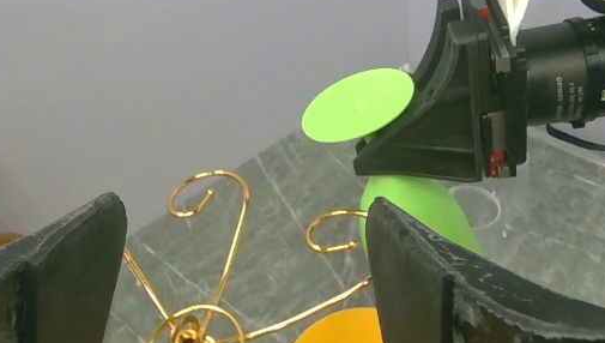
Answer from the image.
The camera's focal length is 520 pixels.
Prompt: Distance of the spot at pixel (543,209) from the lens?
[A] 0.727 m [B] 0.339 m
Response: A

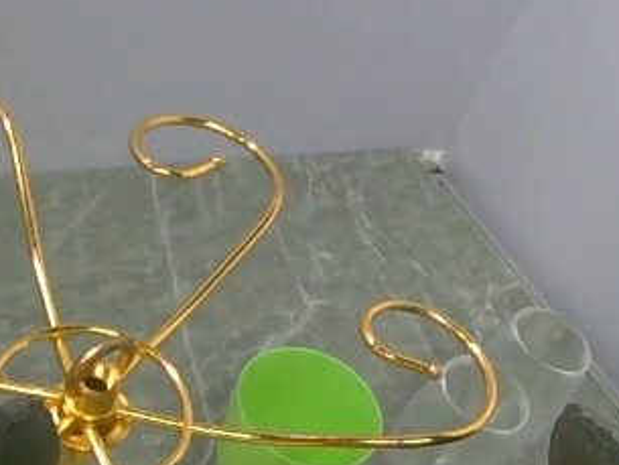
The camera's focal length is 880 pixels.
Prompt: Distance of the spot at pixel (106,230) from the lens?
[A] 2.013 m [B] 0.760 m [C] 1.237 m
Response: B

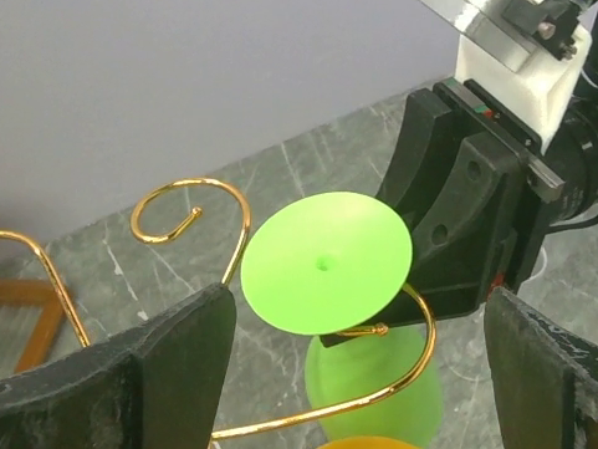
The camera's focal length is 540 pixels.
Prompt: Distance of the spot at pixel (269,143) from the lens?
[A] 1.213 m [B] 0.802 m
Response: B

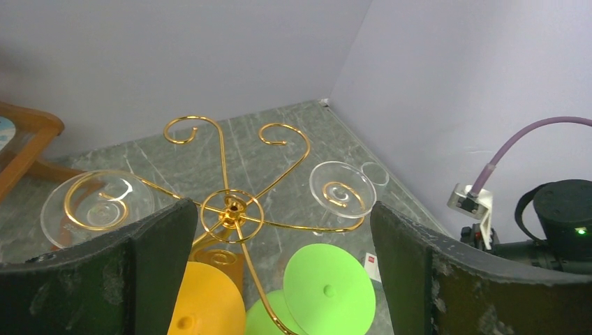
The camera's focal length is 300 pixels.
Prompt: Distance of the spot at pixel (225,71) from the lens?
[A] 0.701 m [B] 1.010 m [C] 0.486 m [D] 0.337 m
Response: A

